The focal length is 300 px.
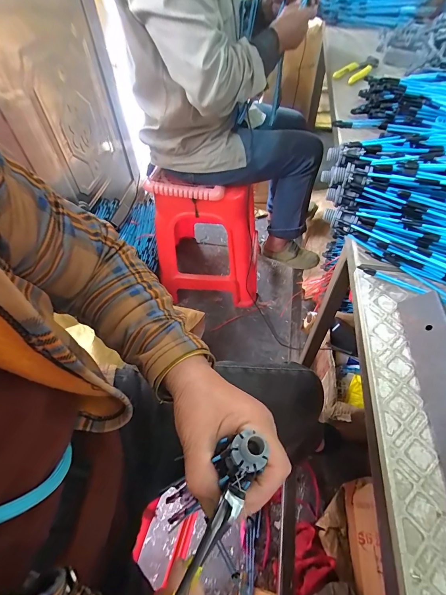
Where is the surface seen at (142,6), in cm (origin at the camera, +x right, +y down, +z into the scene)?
(-14.1, -52.5, 60.1)

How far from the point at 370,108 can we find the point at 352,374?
0.642m

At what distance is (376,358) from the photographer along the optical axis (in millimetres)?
258

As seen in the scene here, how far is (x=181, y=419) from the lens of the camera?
0.764 feet

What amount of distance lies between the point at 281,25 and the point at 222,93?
35.2cm

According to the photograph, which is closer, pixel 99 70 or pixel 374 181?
pixel 374 181

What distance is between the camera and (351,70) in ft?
2.239

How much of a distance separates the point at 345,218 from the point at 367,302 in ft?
0.314

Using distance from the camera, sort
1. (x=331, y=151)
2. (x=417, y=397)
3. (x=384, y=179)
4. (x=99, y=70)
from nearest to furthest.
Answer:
(x=417, y=397) < (x=384, y=179) < (x=331, y=151) < (x=99, y=70)

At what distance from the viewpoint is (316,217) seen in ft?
4.380

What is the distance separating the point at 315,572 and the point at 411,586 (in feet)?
2.433

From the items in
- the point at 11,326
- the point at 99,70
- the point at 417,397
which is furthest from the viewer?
the point at 99,70

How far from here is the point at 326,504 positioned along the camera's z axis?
801 millimetres

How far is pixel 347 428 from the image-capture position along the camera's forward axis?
0.789 m

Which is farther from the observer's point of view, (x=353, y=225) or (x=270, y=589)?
(x=270, y=589)

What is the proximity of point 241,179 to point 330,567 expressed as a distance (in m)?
1.064

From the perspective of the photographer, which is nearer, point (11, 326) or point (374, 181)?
point (11, 326)

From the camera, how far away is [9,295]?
155mm

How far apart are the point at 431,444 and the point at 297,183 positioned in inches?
35.92

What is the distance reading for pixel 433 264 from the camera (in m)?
0.291

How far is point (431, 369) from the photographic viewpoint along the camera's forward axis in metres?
0.240

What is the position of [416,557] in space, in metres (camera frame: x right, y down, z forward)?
(0.121, 0.163, 0.171)

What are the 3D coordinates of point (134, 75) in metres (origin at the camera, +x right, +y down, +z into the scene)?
(-0.194, -0.494, 0.737)
